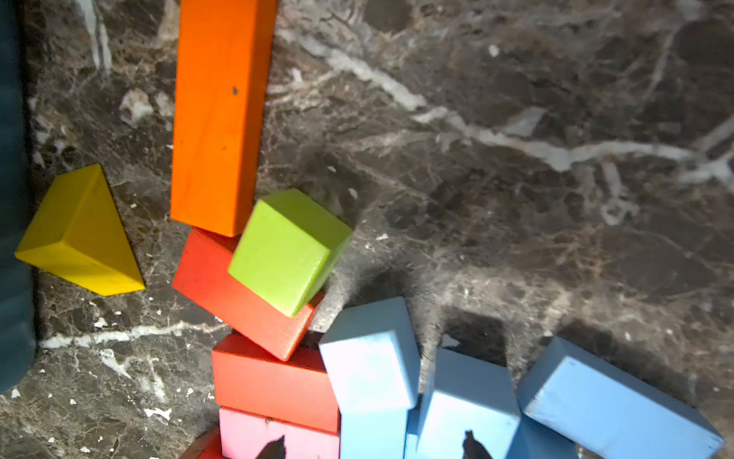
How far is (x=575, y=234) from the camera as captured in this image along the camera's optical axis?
126 millimetres

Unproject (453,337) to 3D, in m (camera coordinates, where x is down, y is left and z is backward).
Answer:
(0.043, -0.037, -0.144)

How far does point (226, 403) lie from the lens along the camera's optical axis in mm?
159

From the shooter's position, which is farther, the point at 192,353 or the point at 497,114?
the point at 192,353

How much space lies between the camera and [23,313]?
179mm

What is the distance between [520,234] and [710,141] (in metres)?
0.062

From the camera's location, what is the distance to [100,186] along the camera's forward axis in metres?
0.161

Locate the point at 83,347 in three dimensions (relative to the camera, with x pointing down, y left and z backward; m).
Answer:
(0.062, 0.160, -0.192)

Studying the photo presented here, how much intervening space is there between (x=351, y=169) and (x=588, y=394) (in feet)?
0.385

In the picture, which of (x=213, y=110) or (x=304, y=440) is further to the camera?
(x=304, y=440)

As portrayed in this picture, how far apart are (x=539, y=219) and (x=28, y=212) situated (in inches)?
9.18

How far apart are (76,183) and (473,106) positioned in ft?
0.571

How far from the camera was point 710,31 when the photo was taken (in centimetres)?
10.7

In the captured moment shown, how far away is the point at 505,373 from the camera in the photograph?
0.440 ft

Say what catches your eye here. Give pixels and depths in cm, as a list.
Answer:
- lime-green cube (289, 251): 11.9 cm
- red brick (272, 383): 15.1 cm
- long orange brick (221, 90): 12.9 cm
- pink brick (247, 437): 16.1 cm

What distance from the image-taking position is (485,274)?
0.447 feet

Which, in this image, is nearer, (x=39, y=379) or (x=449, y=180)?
(x=449, y=180)

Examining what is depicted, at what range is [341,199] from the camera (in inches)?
5.61
